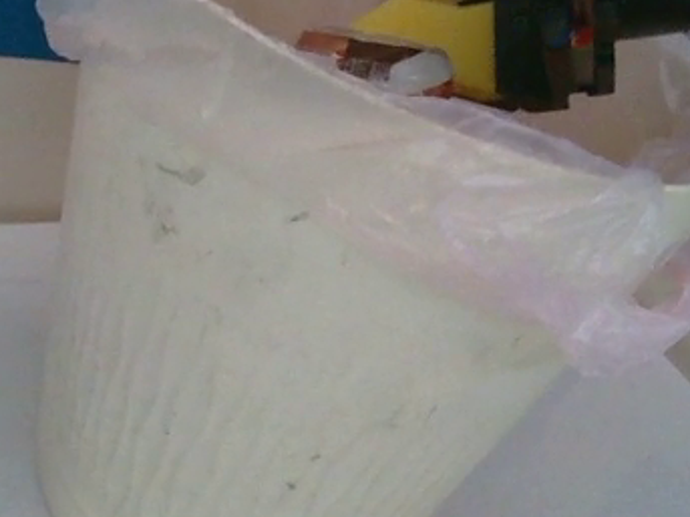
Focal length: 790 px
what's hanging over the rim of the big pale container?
a thin, pinkish plastic bag

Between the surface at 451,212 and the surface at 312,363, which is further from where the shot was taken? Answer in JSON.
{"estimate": "surface at 312,363"}

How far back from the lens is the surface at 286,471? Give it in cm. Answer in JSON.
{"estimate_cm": 29.5}

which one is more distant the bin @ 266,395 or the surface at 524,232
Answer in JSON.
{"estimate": "bin @ 266,395"}

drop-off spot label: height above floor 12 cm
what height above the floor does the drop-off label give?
the label gives a height of 12 cm above the floor.

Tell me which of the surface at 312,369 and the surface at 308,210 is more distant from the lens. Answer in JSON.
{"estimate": "surface at 312,369"}

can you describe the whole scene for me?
a large off-white bin with a ribbed lower part and some dark scuffs fills most of the view, lined with a thin pinkish plastic bag. behind its rim there's a shiny brown and clear item, something yellow and a black piece of equipment. the surface around the bin is pale, and the picture is a bit blurry.

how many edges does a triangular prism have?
a triangular prism has nine edges.

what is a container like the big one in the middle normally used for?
it's normally used for collecting rubbish until it's emptied.

